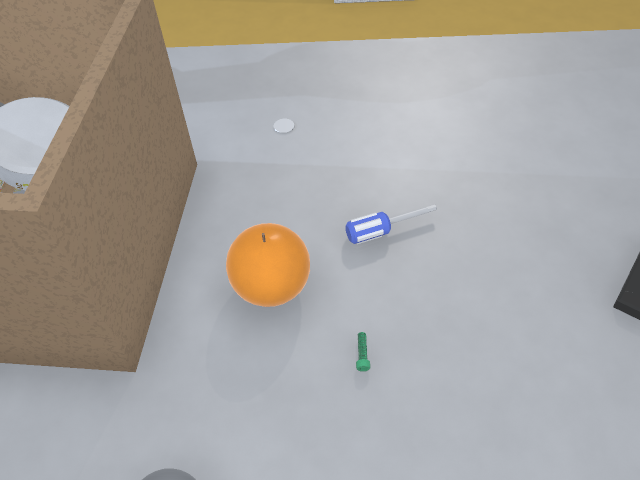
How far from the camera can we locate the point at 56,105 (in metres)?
0.548

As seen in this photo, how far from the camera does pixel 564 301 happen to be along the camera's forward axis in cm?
57.1

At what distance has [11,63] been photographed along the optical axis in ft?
1.934

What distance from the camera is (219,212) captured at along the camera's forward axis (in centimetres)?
65.3

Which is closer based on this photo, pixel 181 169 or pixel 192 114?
pixel 181 169

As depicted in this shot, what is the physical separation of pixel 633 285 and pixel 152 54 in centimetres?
48.8

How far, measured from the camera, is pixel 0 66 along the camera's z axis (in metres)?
0.594

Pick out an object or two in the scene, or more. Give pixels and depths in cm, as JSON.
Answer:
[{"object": "bolt", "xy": [362, 353], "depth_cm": 53.4}, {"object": "coin", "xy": [284, 126], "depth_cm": 73.1}]

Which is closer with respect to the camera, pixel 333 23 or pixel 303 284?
pixel 303 284

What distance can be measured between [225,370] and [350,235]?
180 millimetres

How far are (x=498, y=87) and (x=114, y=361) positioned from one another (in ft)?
1.827

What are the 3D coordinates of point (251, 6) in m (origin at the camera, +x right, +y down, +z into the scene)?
(-0.232, -0.792, 2.056)

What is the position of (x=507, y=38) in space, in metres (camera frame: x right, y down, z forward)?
(0.257, -0.276, 0.830)

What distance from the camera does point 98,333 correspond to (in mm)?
487

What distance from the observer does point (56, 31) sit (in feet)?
1.824

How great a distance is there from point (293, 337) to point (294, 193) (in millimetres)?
178

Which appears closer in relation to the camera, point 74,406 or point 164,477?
point 164,477

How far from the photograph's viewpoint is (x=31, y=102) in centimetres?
54.3
